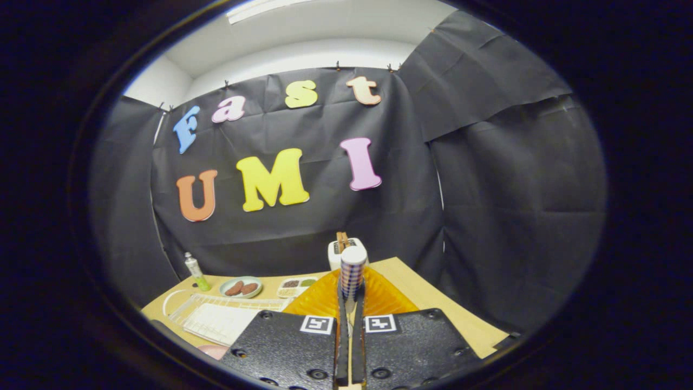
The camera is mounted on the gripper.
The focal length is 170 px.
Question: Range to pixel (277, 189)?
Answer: 803 mm

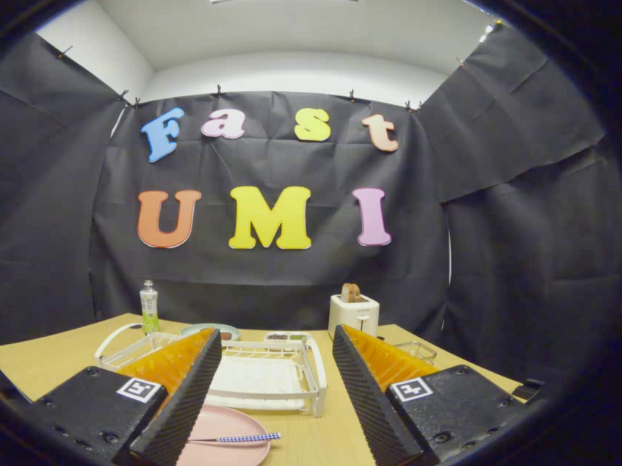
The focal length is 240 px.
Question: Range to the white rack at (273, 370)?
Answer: 450 mm

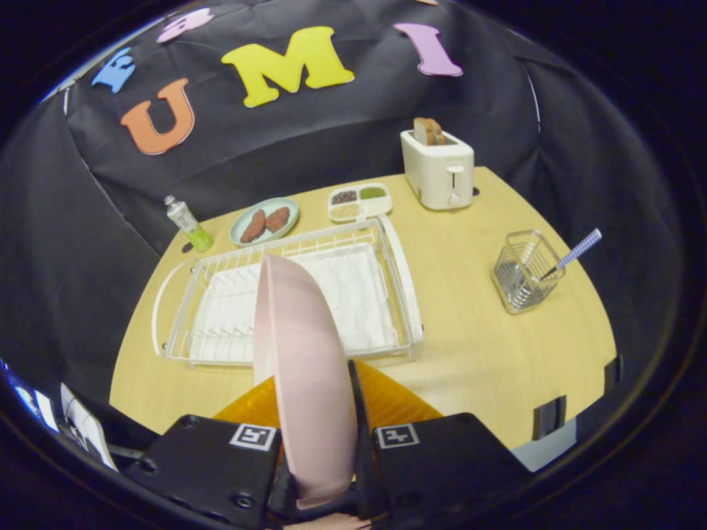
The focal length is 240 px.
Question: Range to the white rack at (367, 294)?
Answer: 394 mm

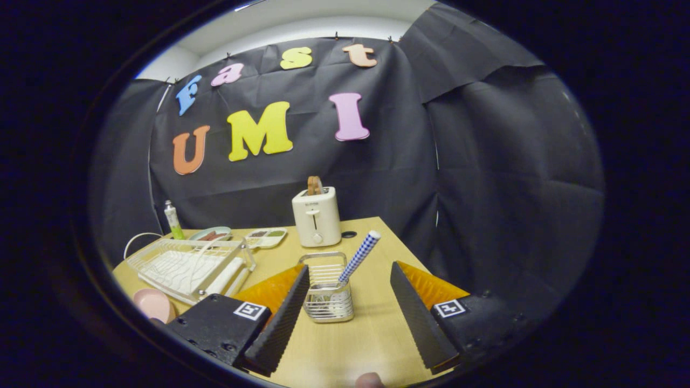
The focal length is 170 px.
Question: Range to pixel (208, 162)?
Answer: 663 mm

